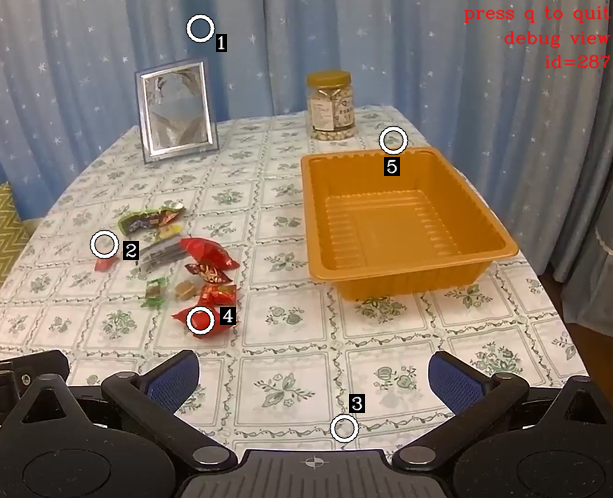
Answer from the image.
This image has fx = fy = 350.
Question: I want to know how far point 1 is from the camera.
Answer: 82.6 centimeters

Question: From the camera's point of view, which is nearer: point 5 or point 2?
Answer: point 2

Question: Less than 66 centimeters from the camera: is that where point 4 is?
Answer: yes

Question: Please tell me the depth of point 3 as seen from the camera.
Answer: 26.3 centimeters

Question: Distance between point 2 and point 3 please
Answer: 46.2 centimeters

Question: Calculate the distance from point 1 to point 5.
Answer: 64.0 centimeters

